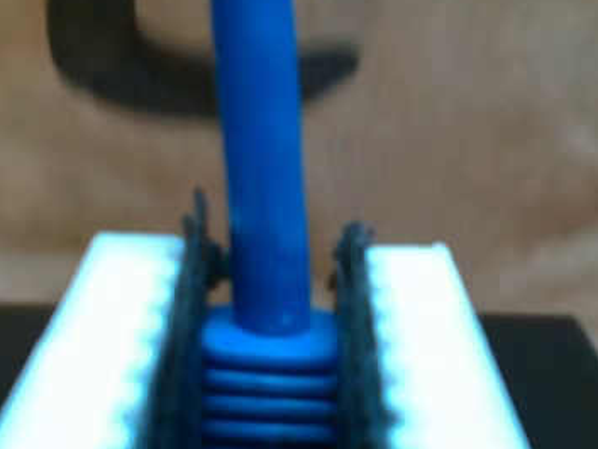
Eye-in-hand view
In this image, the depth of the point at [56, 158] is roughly 18.9cm.
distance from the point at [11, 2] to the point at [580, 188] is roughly 10.5cm
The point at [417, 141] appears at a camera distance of 18.9cm.
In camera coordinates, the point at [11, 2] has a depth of 18.0cm.
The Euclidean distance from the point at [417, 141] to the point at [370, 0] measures 2.6cm.
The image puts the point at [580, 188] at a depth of 18.7cm.
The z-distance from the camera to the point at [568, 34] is 18.0cm.
